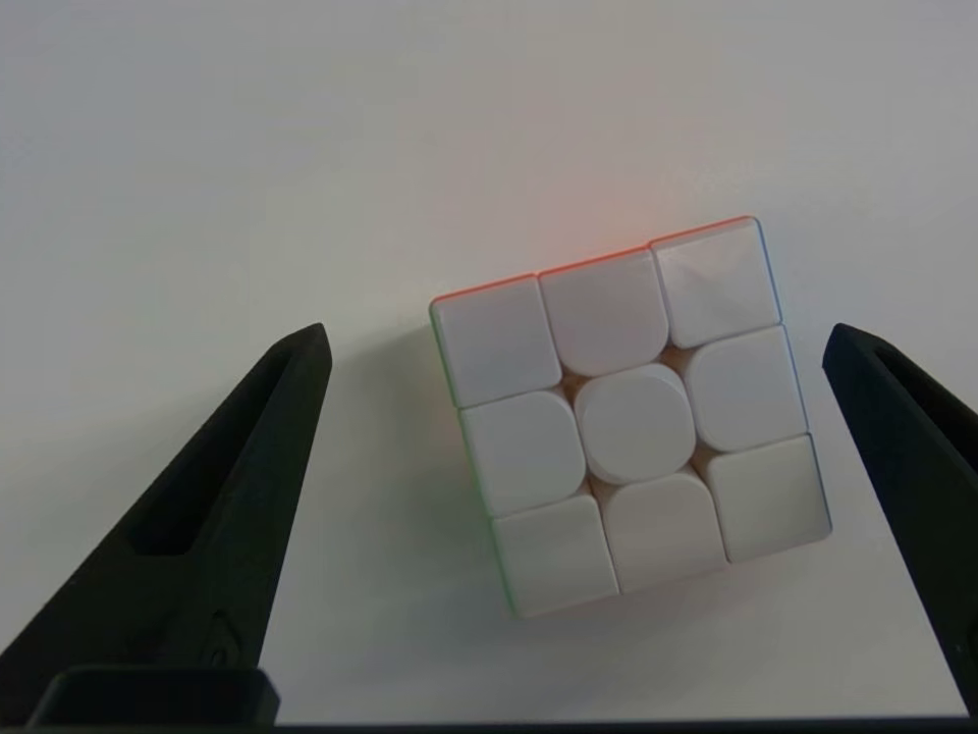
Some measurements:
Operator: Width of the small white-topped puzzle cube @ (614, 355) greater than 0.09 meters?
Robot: No.
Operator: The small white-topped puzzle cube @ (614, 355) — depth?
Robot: 108 millimeters.
